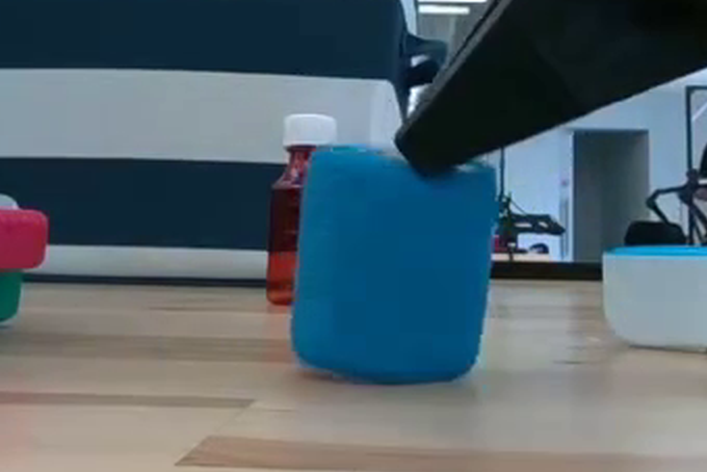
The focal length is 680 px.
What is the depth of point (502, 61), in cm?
14.6
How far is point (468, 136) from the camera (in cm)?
15.0
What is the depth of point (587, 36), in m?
0.147
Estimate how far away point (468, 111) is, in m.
0.148
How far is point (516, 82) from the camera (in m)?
0.147
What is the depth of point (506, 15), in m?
0.143
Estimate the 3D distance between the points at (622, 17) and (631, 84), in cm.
1.5
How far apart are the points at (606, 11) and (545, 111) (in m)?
0.025
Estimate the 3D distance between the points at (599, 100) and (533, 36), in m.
0.020
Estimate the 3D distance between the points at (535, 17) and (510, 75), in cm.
1.3
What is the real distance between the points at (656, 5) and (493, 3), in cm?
3.7
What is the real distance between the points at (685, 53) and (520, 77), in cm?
3.5
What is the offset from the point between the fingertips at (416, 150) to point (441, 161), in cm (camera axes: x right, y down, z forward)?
0.6, 0.2, -0.4
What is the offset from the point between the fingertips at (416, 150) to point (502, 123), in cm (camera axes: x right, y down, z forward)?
1.9, -0.6, -0.6
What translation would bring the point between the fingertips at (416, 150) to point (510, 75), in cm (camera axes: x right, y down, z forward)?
2.0, -1.6, -0.9
